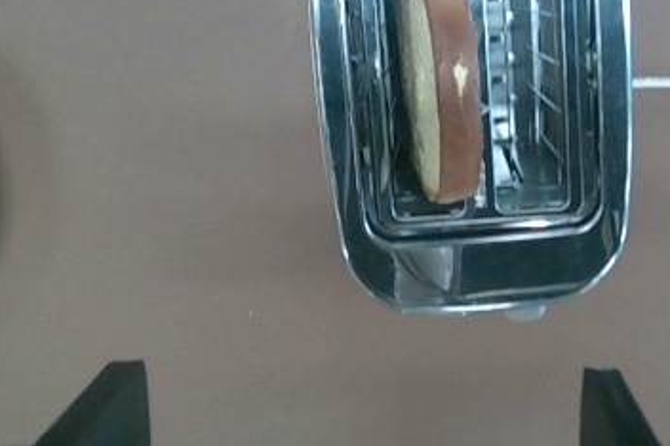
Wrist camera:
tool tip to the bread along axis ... 14.9 centimetres
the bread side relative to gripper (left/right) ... right
